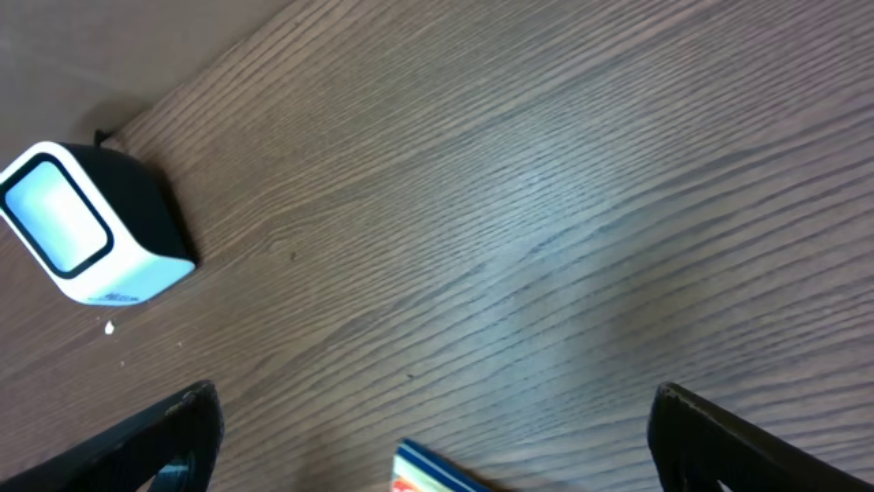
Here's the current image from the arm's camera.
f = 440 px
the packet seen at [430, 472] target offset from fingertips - left by 0 centimetres, down by 21 centimetres, forward by 15 centimetres
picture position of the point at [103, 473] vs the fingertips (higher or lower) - lower
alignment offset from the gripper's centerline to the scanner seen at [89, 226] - left by 26 centimetres, down by 5 centimetres
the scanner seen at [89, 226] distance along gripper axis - 23 centimetres
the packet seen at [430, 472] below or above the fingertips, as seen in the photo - below
